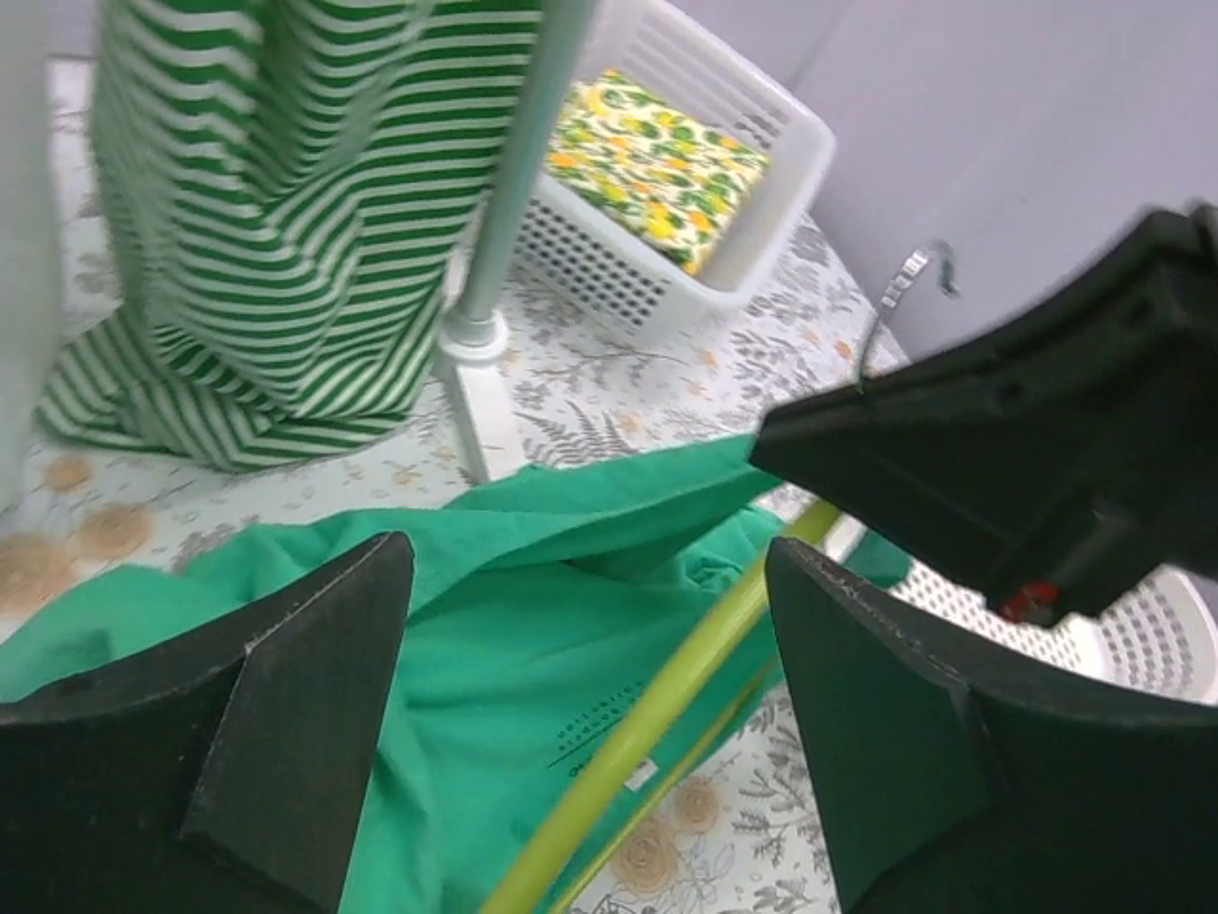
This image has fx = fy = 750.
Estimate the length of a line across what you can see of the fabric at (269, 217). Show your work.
Real size ≈ 16.2 cm
Endpoints: (100, 191), (452, 246)
Apparent size = √((452 - 100)² + (246 - 191)²) = 356 px
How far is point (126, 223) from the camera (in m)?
0.299
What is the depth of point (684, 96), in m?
0.712
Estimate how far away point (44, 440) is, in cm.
36.7
